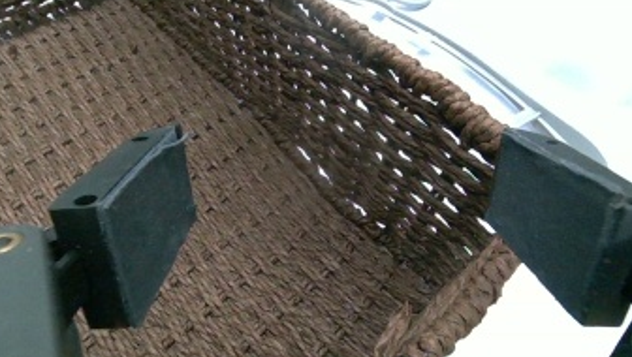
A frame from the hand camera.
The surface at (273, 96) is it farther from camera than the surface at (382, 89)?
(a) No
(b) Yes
b
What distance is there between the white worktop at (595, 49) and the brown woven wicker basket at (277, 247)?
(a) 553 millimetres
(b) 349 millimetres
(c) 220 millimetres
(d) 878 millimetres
b
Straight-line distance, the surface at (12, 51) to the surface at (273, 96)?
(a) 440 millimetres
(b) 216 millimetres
b
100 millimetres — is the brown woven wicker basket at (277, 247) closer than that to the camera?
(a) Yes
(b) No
b
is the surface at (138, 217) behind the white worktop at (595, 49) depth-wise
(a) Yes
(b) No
b
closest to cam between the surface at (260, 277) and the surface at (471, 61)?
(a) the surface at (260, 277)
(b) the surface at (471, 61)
a
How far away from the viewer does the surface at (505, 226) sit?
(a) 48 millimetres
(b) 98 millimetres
b
